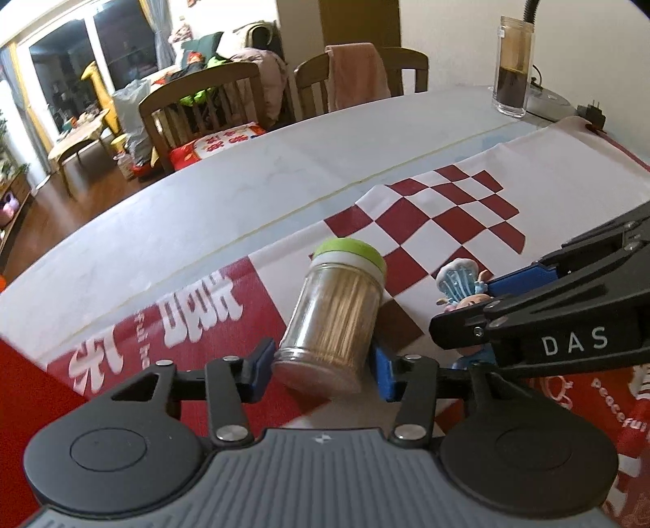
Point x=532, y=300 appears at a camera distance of 8.7cm.
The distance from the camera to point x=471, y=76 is 71.5cm.
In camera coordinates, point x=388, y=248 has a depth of 22.2cm.
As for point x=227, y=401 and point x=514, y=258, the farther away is point x=514, y=258.
